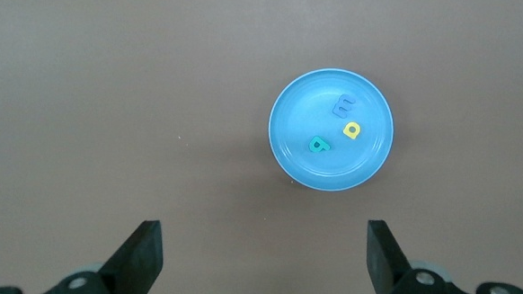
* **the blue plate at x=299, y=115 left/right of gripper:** Right
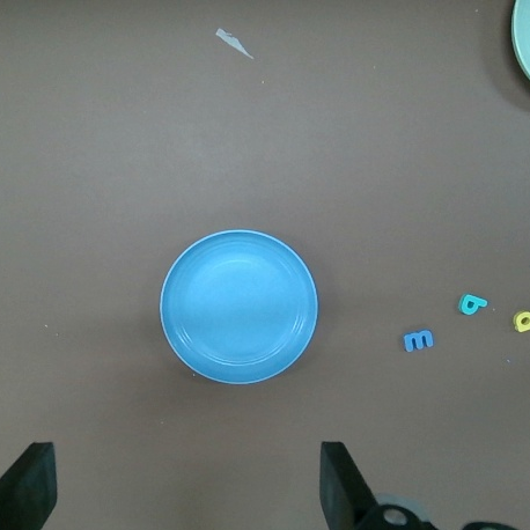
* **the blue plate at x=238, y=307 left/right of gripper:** Right
